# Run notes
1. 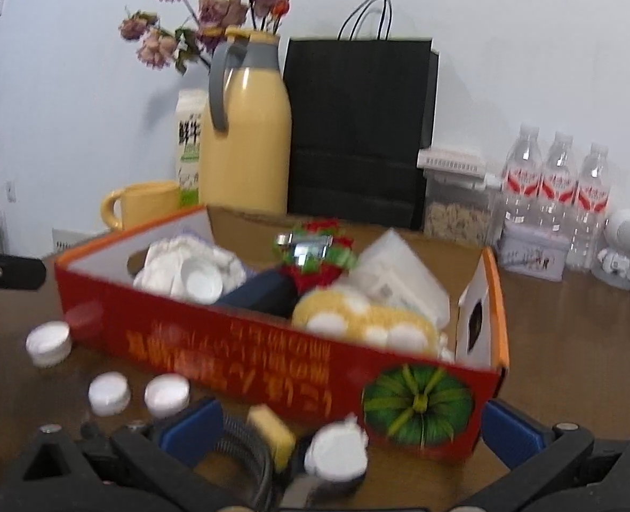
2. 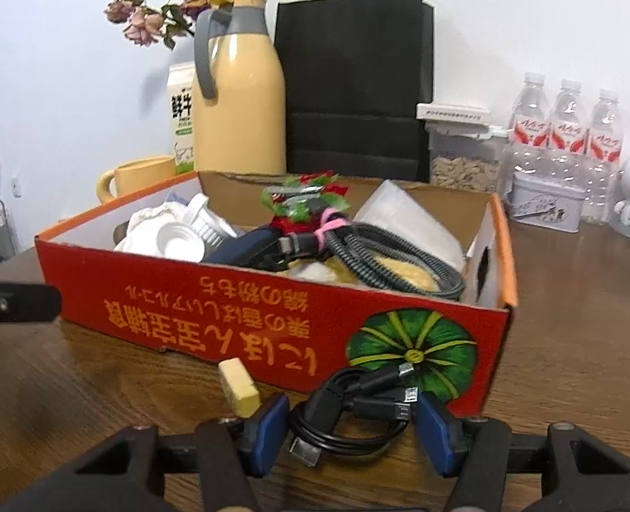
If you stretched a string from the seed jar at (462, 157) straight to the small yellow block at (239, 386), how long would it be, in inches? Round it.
19
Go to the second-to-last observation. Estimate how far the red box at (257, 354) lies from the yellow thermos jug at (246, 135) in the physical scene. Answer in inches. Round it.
16
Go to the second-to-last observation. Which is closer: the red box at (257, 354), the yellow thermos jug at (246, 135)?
red box
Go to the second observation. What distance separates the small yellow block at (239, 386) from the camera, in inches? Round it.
7
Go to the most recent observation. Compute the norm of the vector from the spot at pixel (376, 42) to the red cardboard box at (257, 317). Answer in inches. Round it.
20
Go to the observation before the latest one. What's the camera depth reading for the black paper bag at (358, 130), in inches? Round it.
24
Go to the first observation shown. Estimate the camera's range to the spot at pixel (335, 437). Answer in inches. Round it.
7
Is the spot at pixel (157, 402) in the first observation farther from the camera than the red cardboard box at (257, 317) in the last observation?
Yes.
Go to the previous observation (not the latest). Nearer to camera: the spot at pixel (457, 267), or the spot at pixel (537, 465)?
spot at pixel (537, 465)
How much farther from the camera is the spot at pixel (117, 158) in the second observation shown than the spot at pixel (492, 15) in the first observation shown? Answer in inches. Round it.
17
